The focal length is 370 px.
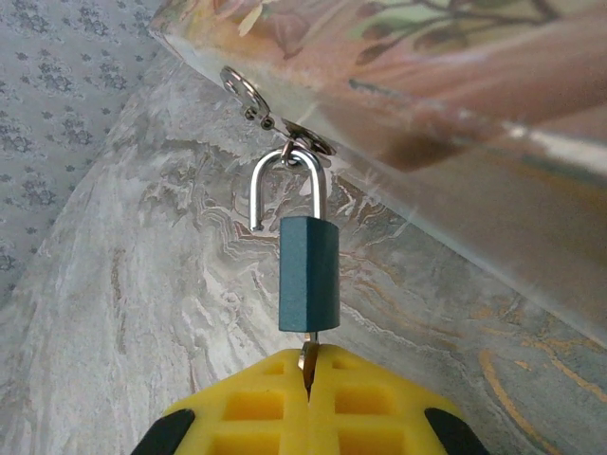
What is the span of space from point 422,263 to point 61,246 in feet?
1.561

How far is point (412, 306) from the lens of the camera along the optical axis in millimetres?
119

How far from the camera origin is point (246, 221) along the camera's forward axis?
0.675 ft

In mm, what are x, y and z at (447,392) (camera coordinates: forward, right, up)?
(101, 39, -45)

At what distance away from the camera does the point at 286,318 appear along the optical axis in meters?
0.080

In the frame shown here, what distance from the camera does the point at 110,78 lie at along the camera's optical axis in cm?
63.7

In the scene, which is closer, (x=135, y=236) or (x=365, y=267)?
(x=365, y=267)

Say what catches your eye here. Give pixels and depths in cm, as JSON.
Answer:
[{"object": "padlock", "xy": [308, 272], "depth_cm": 7.9}, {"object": "key", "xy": [304, 364], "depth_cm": 8.1}]

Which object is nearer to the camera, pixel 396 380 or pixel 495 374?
pixel 396 380

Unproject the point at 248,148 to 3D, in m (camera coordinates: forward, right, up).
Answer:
(0.243, -0.037, 0.052)

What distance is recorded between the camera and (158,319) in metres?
0.220

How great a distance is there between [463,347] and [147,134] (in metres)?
0.416

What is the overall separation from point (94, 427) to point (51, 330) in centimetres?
16.8

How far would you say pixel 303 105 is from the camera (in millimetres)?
73

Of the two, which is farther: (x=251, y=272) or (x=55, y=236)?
(x=55, y=236)

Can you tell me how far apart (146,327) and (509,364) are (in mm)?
200

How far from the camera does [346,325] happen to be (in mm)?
132

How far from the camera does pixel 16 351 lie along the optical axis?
1.257 feet
